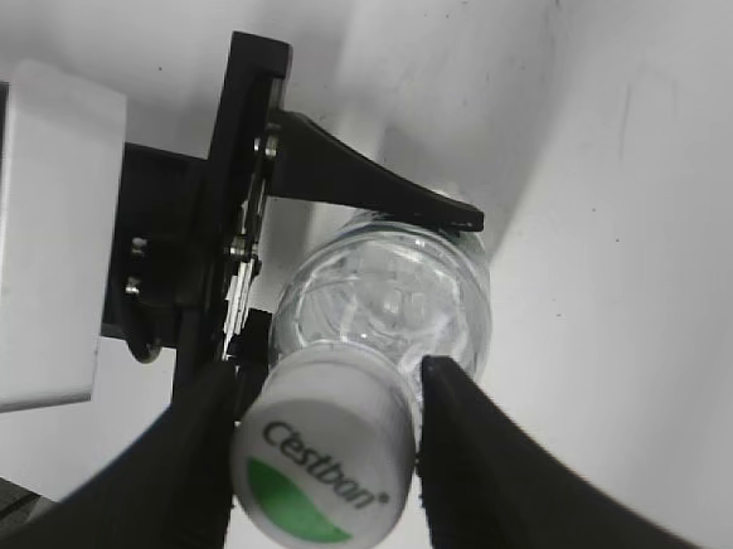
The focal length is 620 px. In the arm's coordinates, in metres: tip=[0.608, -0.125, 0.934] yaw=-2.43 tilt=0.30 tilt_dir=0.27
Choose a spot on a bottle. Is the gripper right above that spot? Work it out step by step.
Bottle: at (391, 295)
Where the gripper would land: (330, 408)
Gap right in the picture ~ 0.005 m
Gap up in the picture ~ 0.010 m
Picture right, in the arm's axes = (cos(yaw), sin(yaw)) = (cos(-2.43), sin(-2.43)) = (-0.757, -0.653)
Picture up, in the arm's axes = (-sin(yaw), cos(yaw)) = (0.653, -0.757)
Move = gap right * picture right + gap up * picture up = 0.005 * (-0.757, -0.653) + 0.010 * (0.653, -0.757) = (0.003, -0.011) m
Target = tip + move = (0.608, -0.125) + (0.003, -0.011) = (0.611, -0.136) m
Distance to move = sqrt(0.003**2 + (-0.011)**2) = 0.011 m
Lined up (within 0.02 m)? 0.011 < 0.02, so yes
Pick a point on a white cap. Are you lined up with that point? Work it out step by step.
White cap: at (324, 446)
Where the gripper would land: (330, 408)
Gap right in the picture ~ 0.003 m
Gap up in the picture ~ 0.004 m
Picture right, in the arm's axes = (cos(yaw), sin(yaw)) = (cos(-2.43), sin(-2.43)) = (-0.757, -0.653)
Picture up, in the arm's axes = (-sin(yaw), cos(yaw)) = (0.653, -0.757)
Move = gap right * picture right + gap up * picture up = 0.003 * (-0.757, -0.653) + 0.004 * (0.653, -0.757) = (0.000, -0.005) m
Target = tip + move = (0.608, -0.125) + (0.000, -0.005) = (0.608, -0.130) m
Distance to move = sqrt(0.000**2 + (-0.005)**2) = 0.005 m
Lined up (within 0.02 m)? 0.005 < 0.02, so yes
